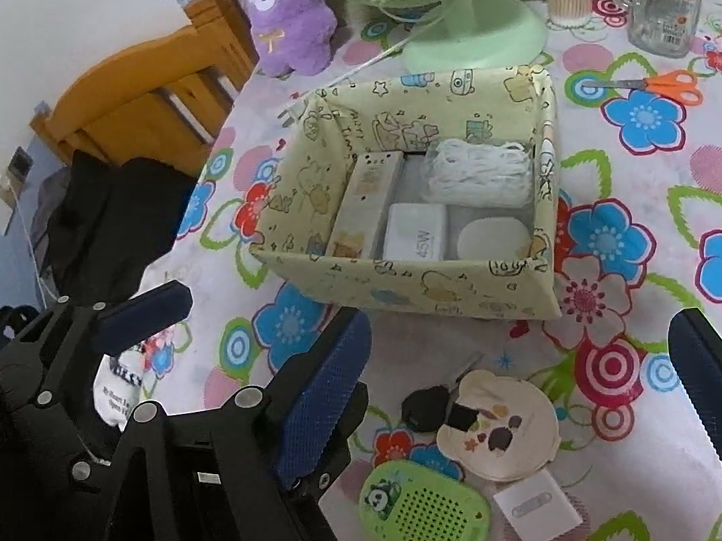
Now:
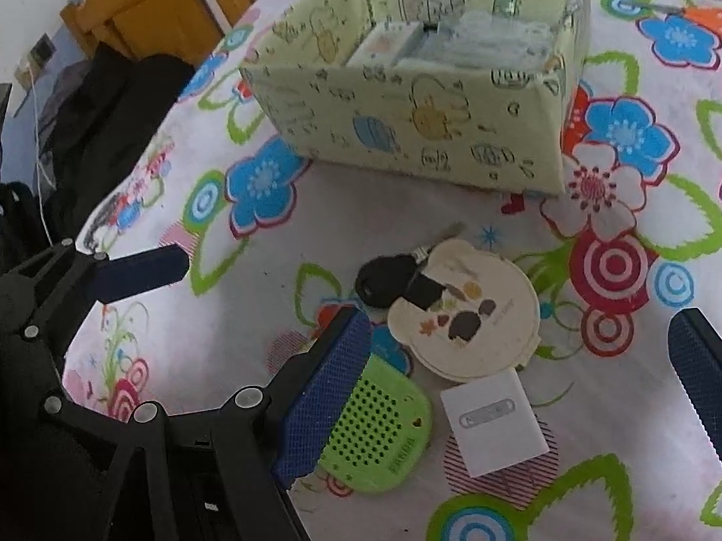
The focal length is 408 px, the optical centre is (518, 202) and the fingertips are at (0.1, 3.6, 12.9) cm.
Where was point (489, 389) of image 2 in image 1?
[530, 487]
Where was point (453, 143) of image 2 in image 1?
[462, 302]
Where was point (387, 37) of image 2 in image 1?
[372, 175]
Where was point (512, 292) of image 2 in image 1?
[532, 406]
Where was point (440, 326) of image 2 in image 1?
[481, 442]
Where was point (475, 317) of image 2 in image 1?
[507, 431]
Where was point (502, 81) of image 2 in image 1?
[499, 271]
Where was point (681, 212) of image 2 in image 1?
[663, 307]
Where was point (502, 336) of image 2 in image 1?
[531, 443]
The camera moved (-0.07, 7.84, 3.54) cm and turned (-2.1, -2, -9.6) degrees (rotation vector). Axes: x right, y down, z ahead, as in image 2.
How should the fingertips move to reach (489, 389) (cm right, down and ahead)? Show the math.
In image 1: (530, 487)
Lens distortion: too large to triangulate
Depth ≈ 17.5 cm
Right of the camera ≈ -1.3 cm
Down from the camera ≈ 8.7 cm
From the fingertips = (right, down, depth) - fingertips = (-1.3, 8.7, 17.5) - (0.1, 3.6, 12.9) = (-1.4, 5.1, 4.6) cm
Would closing now pinch that exact spot? no
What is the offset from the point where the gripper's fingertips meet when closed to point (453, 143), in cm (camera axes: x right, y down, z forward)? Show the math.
In image 1: (462, 302)
Lens distortion: small
With the camera's turn undone = (462, 302) rotated by (2.1, 2, 9.6) degrees = (462, 277)
Disparity in y = 277 - 143 = 134 px
Pixels from centre = 277 - 202 = 75 px
Depth = (focal length * move down - pixels from centre * move ahead) / disparity = (408 * 7.84 - 75 * 3.54) / 134 = (3198.72 - 265.5) / 134 = 2933.22 / 134 = 21.9 cm
Right of the camera = (x - centre x) * depth / focal length = (453 - 518) * 21.9 / 408 = -3.5 cm
Down from the camera = (y - centre y) * depth / focal length = (143 - 202) * 21.9 / 408 = -3.2 cm
From the fingertips = (right, down, depth) - fingertips = (-3.5, -3.2, 21.9) - (0.1, 3.6, 12.9) = (-3.6, -6.8, 9.0) cm
Would closing now pinch that exact spot? no
